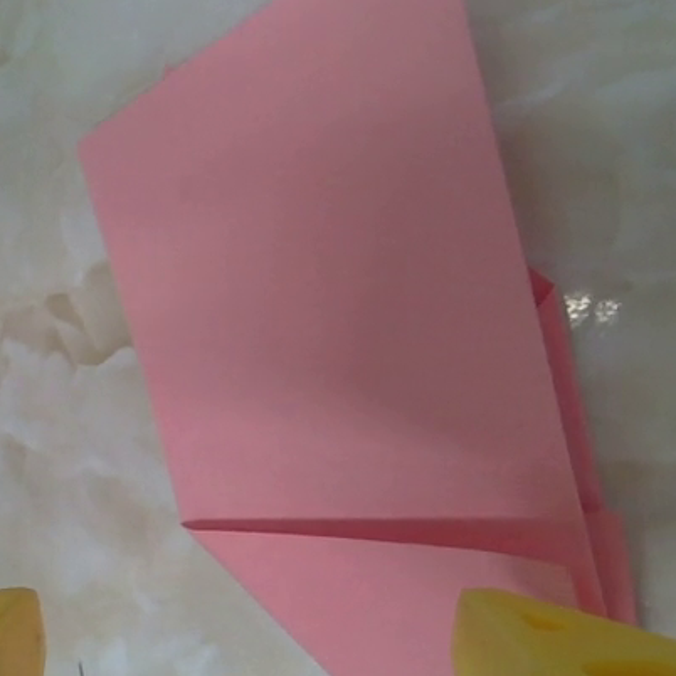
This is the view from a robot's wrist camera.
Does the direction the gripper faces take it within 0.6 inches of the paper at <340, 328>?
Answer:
Nope.
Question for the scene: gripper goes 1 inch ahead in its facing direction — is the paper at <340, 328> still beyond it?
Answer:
Yep.
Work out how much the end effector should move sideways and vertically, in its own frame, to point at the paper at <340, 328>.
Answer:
Right by 0.7 inches, then up by 0.9 inches.
